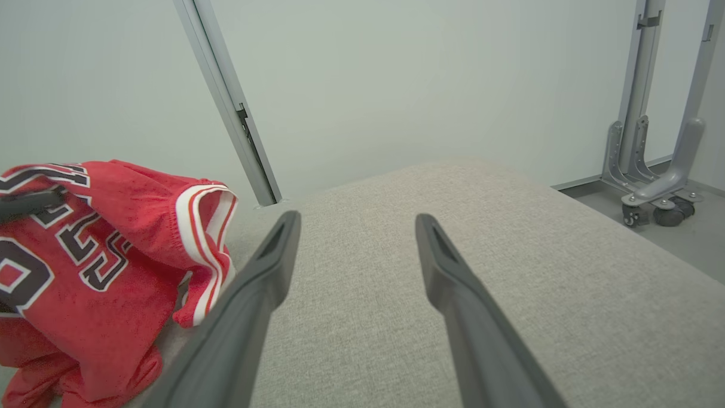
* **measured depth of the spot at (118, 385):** 192 mm
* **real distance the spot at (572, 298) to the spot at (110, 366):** 337 mm
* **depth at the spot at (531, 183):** 386 mm
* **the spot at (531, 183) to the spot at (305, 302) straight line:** 322 mm
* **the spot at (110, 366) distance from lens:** 190 mm
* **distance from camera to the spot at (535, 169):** 853 mm
